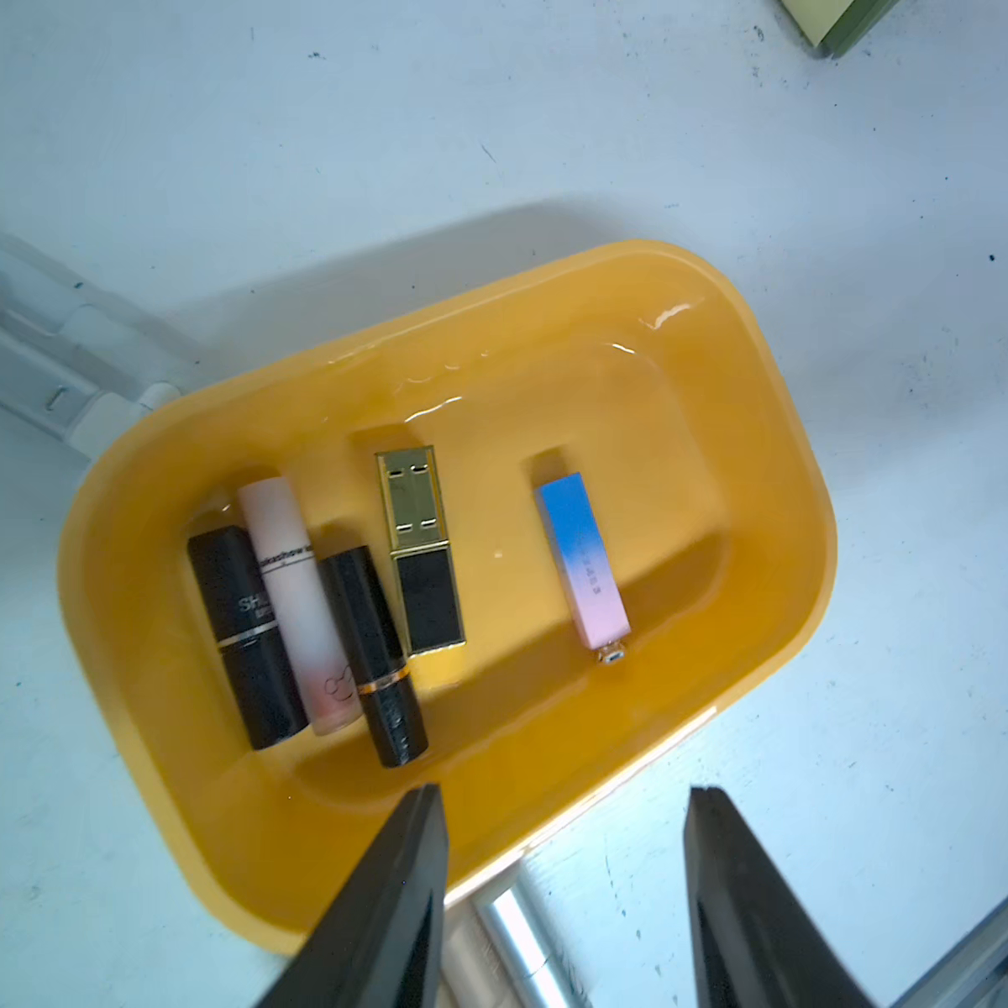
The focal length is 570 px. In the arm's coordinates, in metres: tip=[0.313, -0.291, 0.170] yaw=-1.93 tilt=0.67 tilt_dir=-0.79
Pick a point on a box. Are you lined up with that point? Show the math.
Box: at (663, 315)
Going straight down, the gripper lands at: (471, 672)
Gap right in the picture ≈ 0.076 m
Gap up in the picture ≈ 0.146 m
Picture right, in the arm's axes = (cos(yaw), sin(yaw)) = (cos(-1.93), sin(-1.93)) = (-0.352, -0.936)
Picture up, in the arm's axes = (-sin(yaw), cos(yaw)) = (0.936, -0.352)
Move = gap right · picture right + gap up · picture up = 0.076 · (-0.352, -0.936) + 0.146 · (0.936, -0.352) = (0.110, -0.123) m
Target = tip + move = (0.313, -0.291) + (0.110, -0.123) = (0.423, -0.414) m
Distance to move = √(0.110² + (-0.123)²) = 0.165 m
Lined up (within 0.02 m)? 0.165 ≥ 0.02, so no
